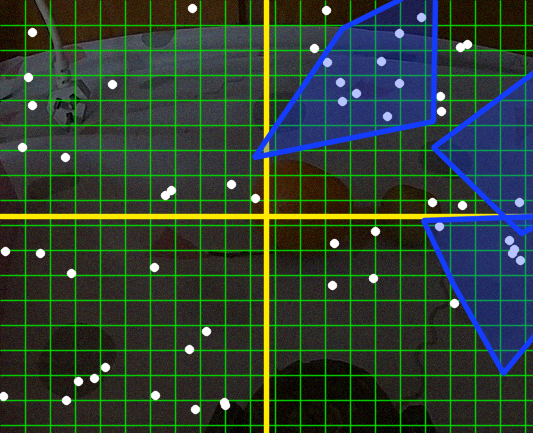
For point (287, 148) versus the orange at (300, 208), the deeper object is point (287, 148).
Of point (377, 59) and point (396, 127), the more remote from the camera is point (377, 59).
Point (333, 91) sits 0.252 m from the camera.
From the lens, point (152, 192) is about 0.204 m away.
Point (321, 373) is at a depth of 0.103 m.
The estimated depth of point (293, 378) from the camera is 0.103 m.
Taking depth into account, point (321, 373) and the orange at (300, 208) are 0.068 m apart.
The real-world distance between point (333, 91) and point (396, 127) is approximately 0.044 m.
